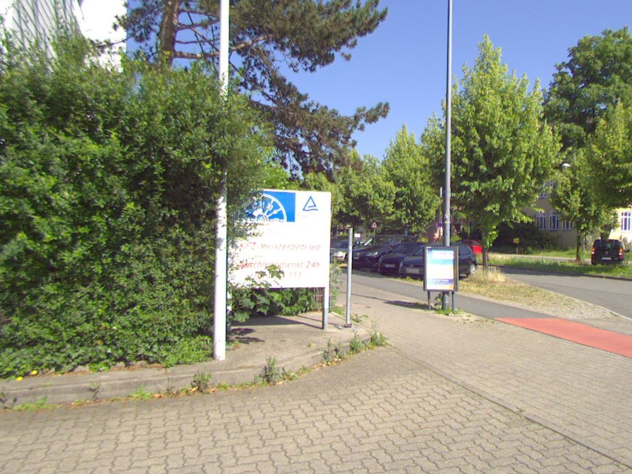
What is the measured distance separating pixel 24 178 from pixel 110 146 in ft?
2.39

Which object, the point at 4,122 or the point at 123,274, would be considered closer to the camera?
the point at 4,122

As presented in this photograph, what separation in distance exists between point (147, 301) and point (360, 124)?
9889 mm

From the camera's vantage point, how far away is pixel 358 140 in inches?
599

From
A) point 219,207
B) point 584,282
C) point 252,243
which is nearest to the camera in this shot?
point 219,207

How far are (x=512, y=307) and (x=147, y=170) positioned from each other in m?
9.79

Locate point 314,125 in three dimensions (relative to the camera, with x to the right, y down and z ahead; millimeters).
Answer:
(-6, -2824, 13693)

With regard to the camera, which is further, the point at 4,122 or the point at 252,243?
the point at 252,243

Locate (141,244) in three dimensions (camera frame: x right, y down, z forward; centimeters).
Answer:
(-172, 7, 534)

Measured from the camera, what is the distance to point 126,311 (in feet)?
17.9

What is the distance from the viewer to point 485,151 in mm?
17363

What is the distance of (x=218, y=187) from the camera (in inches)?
219

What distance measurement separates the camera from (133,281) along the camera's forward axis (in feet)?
17.5

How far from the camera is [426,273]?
35.3 ft

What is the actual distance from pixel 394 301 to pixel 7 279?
8574 mm

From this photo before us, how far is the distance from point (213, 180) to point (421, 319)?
18.2 feet

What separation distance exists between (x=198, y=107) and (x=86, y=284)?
6.64 ft

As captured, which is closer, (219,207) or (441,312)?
(219,207)

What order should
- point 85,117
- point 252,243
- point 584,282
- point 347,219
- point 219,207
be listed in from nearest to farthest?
point 85,117, point 219,207, point 252,243, point 584,282, point 347,219

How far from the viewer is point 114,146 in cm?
477

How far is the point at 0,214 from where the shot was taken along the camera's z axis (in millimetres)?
4912

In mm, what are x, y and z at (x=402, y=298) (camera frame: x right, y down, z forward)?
(2137, 1467, 12668)

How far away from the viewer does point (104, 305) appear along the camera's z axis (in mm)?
5291
